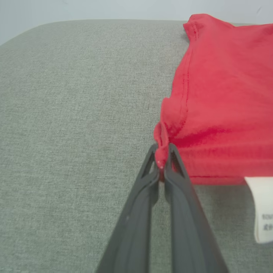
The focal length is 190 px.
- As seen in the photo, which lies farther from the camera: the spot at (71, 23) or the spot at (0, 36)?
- The spot at (0, 36)
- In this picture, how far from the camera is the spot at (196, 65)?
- About 21.0 centimeters
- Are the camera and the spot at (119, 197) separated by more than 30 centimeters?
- Nope
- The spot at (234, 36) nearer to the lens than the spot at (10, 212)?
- Nope
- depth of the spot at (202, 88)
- About 18.5 centimeters
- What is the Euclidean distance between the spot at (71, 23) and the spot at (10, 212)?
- About 41.2 centimeters
